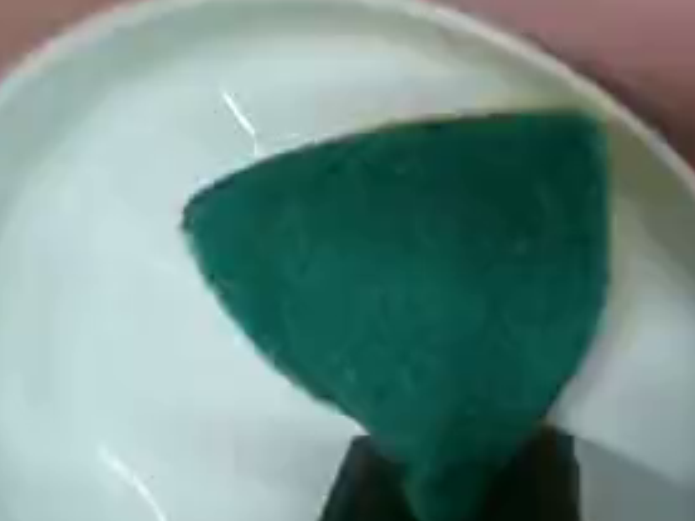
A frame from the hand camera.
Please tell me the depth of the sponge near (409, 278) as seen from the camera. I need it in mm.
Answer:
133 millimetres from the camera.
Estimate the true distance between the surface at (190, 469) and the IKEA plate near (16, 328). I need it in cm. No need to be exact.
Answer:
Roughly 5 centimetres.
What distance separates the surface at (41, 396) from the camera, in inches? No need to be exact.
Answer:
Roughly 8 inches from the viewpoint.
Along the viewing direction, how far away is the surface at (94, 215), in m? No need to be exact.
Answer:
Estimated at 0.20 metres.
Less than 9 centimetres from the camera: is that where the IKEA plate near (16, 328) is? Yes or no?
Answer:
No
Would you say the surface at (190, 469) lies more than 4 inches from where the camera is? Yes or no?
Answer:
Yes
